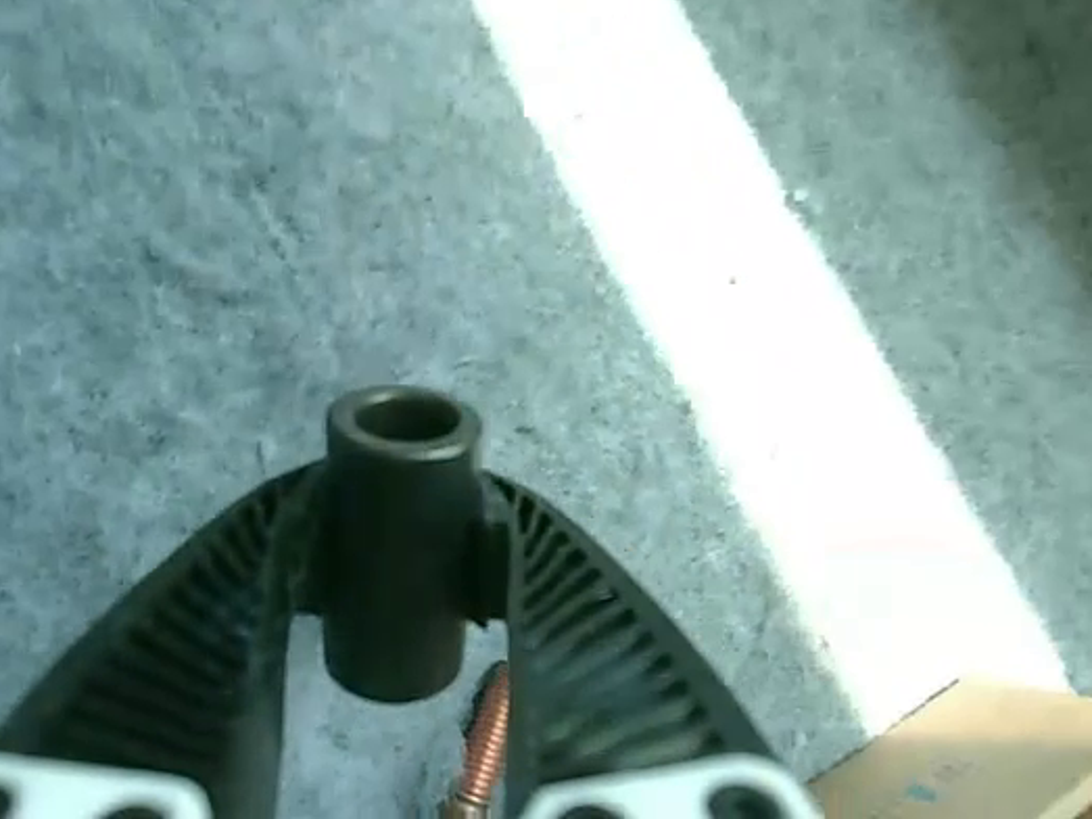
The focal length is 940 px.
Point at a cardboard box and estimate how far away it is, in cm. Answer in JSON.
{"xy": [965, 763], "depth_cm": 21.1}
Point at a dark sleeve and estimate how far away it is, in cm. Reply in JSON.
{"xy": [399, 571], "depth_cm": 11.7}
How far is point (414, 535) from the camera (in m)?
0.115
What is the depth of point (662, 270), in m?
0.238
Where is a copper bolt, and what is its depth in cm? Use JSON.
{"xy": [477, 763], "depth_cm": 19.8}
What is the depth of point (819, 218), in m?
0.256
